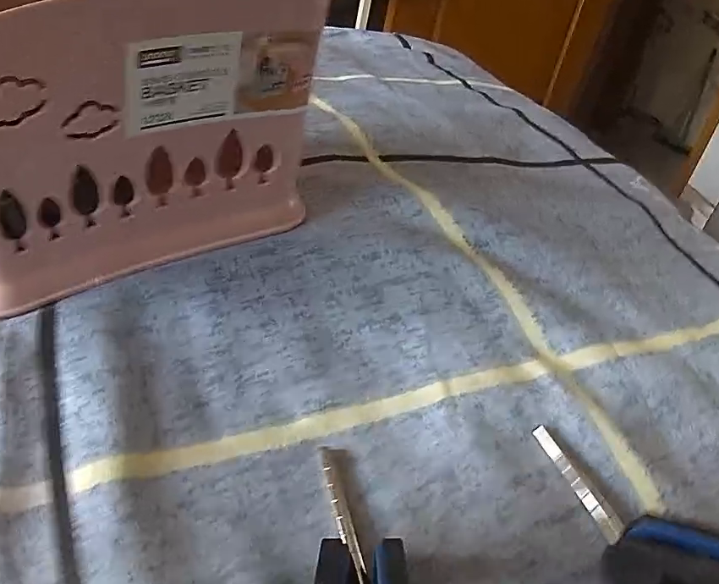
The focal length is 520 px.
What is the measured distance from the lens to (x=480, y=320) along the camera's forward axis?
190 millimetres

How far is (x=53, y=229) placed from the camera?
0.163m

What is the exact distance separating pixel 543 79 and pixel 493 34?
0.950ft

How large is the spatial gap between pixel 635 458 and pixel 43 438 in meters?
0.190

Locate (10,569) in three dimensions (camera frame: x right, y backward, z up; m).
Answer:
(-0.090, -0.096, -0.063)

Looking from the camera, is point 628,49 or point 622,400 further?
point 628,49

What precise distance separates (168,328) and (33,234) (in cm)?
6.4

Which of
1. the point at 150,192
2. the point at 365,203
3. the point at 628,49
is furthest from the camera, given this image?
the point at 628,49

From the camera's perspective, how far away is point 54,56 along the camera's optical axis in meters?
0.126

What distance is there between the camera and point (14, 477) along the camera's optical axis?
0.378 ft

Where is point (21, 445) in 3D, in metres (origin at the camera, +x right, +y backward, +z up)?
(-0.099, -0.123, -0.038)

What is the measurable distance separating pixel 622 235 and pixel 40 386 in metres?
0.287

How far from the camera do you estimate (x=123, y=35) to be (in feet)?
0.443

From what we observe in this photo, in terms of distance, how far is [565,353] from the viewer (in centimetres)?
18.5

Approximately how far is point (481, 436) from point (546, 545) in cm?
3.9

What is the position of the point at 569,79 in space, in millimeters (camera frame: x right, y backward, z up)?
(719, -1639, 795)

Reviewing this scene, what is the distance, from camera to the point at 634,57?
270.6cm

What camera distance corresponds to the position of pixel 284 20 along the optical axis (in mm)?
162

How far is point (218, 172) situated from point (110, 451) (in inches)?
4.37

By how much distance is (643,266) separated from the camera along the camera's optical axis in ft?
0.822

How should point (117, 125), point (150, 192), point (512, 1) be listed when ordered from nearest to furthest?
point (117, 125)
point (150, 192)
point (512, 1)

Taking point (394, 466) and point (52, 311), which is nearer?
point (394, 466)
